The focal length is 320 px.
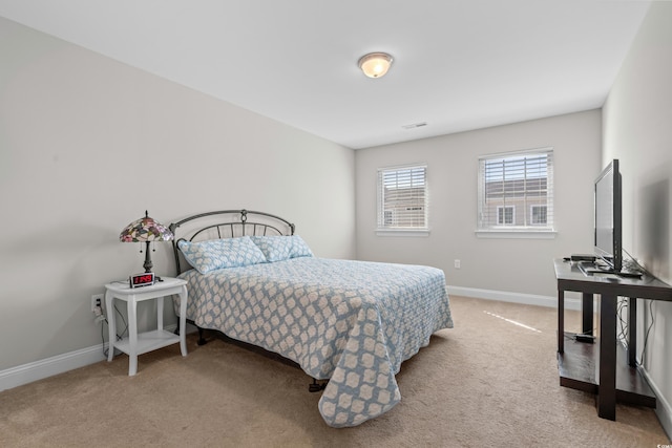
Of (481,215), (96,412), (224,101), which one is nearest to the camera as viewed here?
(96,412)

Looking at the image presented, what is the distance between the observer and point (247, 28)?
217 cm

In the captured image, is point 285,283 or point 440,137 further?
point 440,137

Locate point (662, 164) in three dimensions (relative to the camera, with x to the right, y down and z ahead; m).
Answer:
(1.84, -0.34, 1.80)

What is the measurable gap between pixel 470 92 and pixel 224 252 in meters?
2.90

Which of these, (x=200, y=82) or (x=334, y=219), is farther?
(x=334, y=219)

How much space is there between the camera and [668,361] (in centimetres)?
166

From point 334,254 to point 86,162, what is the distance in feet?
11.1

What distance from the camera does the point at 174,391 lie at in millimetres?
2088

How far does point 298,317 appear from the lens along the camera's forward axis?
2096mm

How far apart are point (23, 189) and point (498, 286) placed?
4940 mm

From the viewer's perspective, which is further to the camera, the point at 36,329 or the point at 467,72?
the point at 467,72

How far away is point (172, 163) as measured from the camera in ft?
9.95

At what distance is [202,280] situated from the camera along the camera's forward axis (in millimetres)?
2750

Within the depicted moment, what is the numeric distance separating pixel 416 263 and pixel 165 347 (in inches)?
138

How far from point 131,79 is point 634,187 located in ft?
13.2

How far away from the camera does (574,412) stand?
1.82 metres

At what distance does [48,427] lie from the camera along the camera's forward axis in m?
1.73

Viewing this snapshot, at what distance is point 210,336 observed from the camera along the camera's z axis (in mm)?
3078

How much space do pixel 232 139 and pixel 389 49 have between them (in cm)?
197

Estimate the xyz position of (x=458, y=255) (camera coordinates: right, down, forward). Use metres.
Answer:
(1.76, 0.45, 4.62)

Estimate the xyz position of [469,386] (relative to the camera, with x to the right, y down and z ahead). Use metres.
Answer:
(0.89, 1.08, 2.13)

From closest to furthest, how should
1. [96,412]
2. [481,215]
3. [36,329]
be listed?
1. [96,412]
2. [36,329]
3. [481,215]
